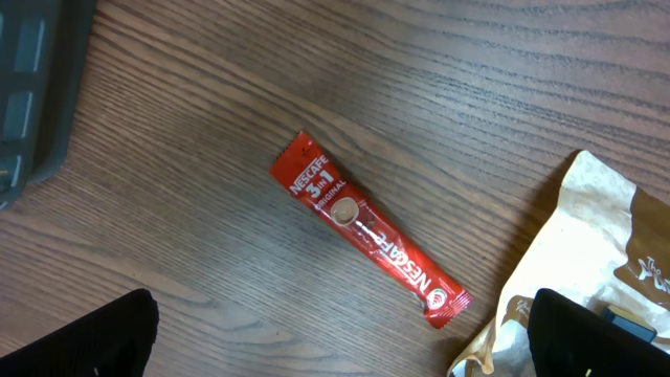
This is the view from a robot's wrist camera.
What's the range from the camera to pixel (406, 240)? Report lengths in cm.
roughly 21.8 cm
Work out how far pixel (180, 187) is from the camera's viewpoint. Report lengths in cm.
roughly 22.8 cm
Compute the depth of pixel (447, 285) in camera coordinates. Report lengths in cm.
roughly 22.1 cm
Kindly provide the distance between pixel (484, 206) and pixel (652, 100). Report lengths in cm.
roughly 10.6 cm
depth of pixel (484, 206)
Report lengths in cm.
roughly 21.3 cm
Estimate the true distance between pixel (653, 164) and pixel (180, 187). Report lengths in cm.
roughly 29.2 cm
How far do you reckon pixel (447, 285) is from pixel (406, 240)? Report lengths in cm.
roughly 4.1 cm
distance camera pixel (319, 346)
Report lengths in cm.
roughly 25.5 cm
